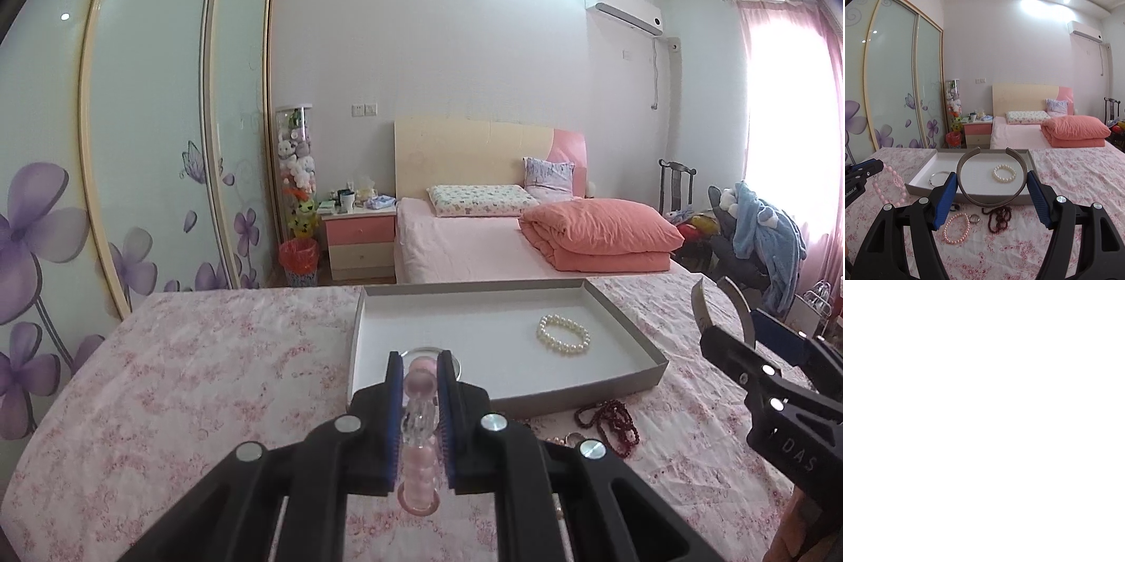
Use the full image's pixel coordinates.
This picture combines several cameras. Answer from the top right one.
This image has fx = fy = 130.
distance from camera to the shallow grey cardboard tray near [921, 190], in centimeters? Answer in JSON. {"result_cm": 26.7}
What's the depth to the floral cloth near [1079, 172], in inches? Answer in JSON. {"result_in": 12.1}
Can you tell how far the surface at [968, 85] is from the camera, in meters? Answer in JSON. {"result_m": 2.161}
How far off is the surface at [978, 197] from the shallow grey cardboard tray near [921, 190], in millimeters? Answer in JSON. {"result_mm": 135}
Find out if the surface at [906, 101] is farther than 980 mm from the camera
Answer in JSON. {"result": true}
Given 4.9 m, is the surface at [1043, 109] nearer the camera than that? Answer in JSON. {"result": true}
